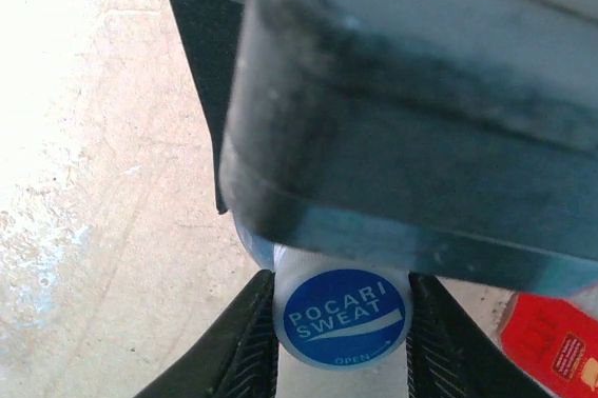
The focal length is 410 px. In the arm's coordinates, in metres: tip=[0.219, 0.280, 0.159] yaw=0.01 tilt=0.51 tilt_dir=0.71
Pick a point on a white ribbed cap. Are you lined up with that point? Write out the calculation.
White ribbed cap: at (343, 312)
Going straight down, the gripper lands at: (344, 289)
Error right in the picture: about -0.005 m
Error up in the picture: about 0.001 m
Picture right, in the arm's axes = (cos(yaw), sin(yaw)) = (cos(0.01), sin(0.01)) = (1.000, 0.010)
Picture up, in the arm's axes = (-sin(yaw), cos(yaw)) = (-0.010, 1.000)
Move = error right * picture right + error up * picture up = -0.005 * (1.000, 0.010) + 0.001 * (-0.010, 1.000) = (-0.005, 0.001) m
Goal = tip + move = (0.219, 0.280) + (-0.005, 0.001) = (0.214, 0.281) m
Distance to move = sqrt((-0.005)^2 + 0.001^2) = 0.005 m
Lined up (within 0.02 m)? 0.005 < 0.02, so yes
